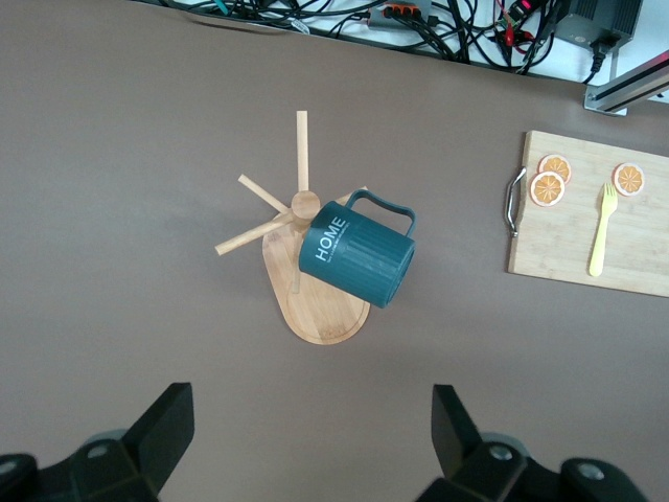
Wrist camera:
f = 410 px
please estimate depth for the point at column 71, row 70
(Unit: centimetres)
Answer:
The point at column 71, row 70 sits about 58.9cm away.
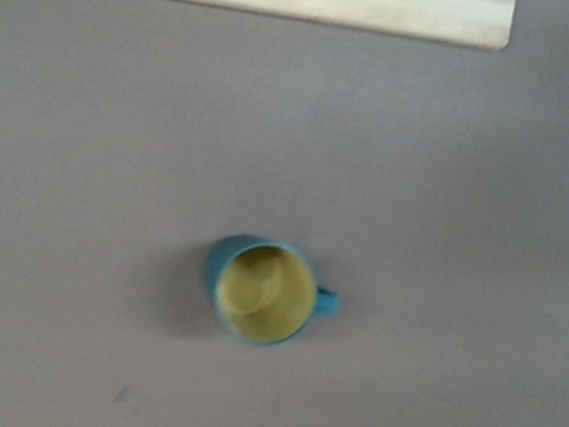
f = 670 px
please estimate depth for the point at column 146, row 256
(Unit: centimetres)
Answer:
The point at column 146, row 256 sits about 58.9cm away.
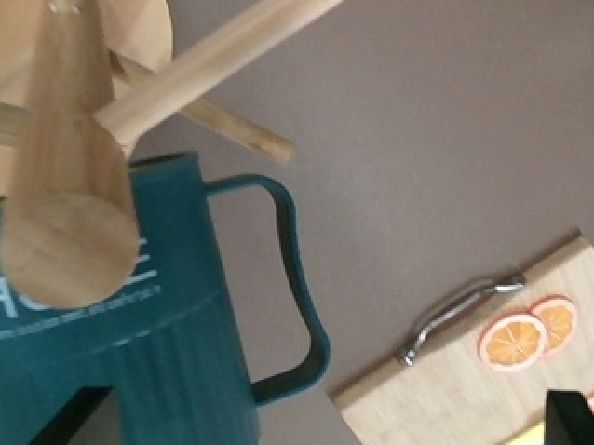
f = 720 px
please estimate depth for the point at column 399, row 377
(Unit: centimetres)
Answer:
The point at column 399, row 377 sits about 56.1cm away.
